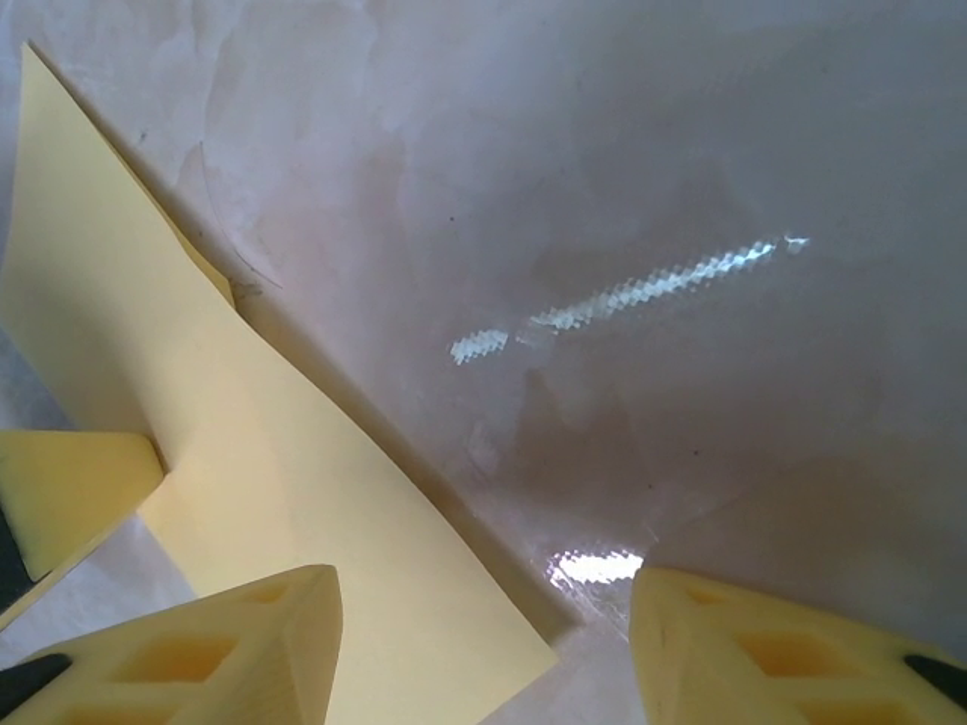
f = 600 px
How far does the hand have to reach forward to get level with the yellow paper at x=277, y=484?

~0.042 metres

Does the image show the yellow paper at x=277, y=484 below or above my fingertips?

Above

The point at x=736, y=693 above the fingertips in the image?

No

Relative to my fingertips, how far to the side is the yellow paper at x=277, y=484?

Left by 0.048 metres

